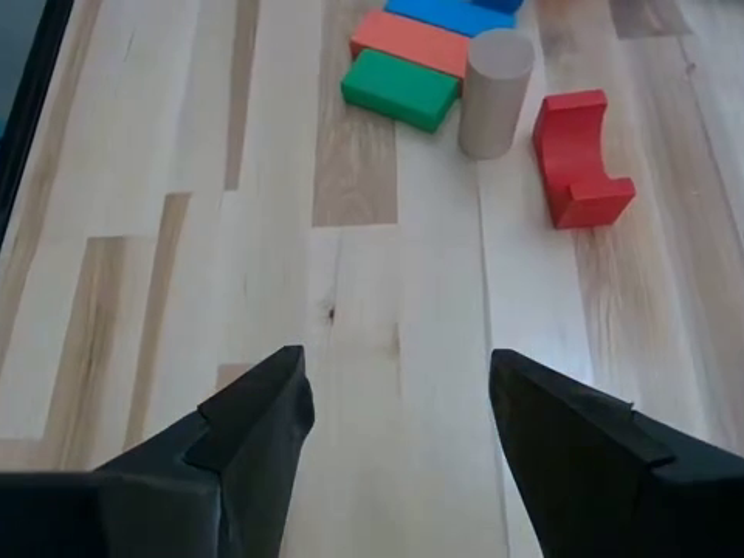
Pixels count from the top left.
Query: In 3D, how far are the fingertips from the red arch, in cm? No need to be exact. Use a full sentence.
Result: The gap from the gripper tips to the red arch is around 16 centimetres.
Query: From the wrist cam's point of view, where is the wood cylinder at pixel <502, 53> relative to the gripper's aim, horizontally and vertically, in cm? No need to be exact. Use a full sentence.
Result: Aligning the claw with the wood cylinder at pixel <502, 53> in the end effector's frame takes 6 centimetres to the right and 7 centimetres up.
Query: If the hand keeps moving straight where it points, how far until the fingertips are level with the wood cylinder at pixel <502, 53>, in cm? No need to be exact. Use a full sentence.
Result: Ignoring sideways offset, the wood cylinder at pixel <502, 53> is ahead of the fingertips along the gripper's pointing direction by 15 centimetres.
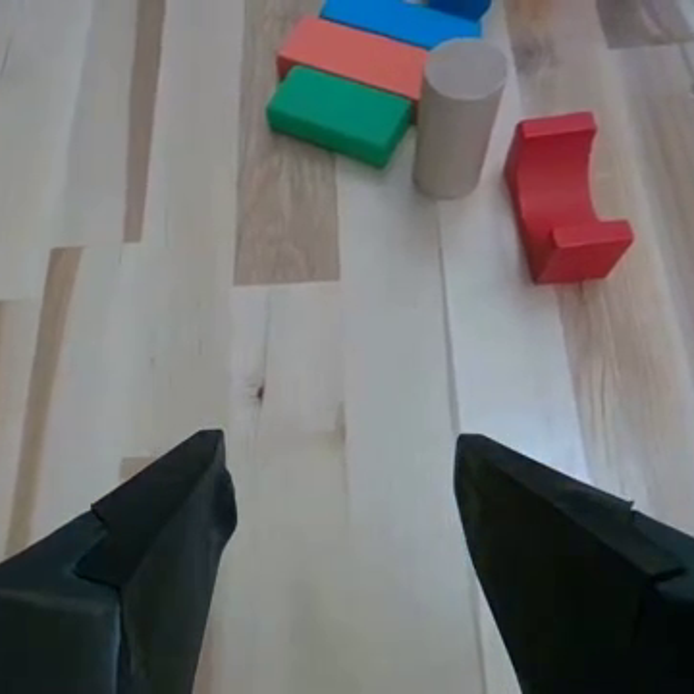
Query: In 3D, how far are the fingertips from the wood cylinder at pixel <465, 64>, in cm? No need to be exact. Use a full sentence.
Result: The gap from the gripper tips to the wood cylinder at pixel <465, 64> is around 18 centimetres.
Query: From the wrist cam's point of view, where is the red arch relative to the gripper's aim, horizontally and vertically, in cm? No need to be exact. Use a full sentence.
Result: Aligning the claw with the red arch in the end effector's frame takes 10 centimetres to the right and 1 centimetre up.
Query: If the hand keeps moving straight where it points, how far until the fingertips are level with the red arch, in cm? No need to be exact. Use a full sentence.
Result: Ignoring sideways offset, the red arch is ahead of the fingertips along the gripper's pointing direction by 13 centimetres.
